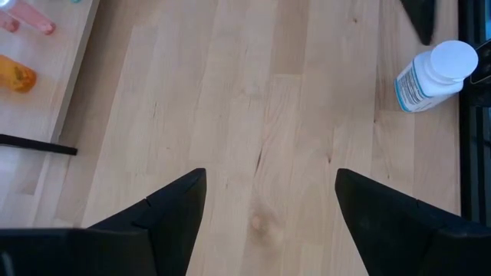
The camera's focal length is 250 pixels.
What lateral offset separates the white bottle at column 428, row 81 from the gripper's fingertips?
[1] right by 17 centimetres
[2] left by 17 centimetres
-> [1] right by 17 centimetres
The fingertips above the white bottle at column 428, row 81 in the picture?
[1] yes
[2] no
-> [2] no
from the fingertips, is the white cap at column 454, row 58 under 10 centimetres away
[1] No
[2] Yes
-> [1] No
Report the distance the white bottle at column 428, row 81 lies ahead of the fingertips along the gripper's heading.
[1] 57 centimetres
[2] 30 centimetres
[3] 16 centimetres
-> [3] 16 centimetres
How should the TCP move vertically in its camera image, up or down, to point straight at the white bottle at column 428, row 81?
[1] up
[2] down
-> [1] up
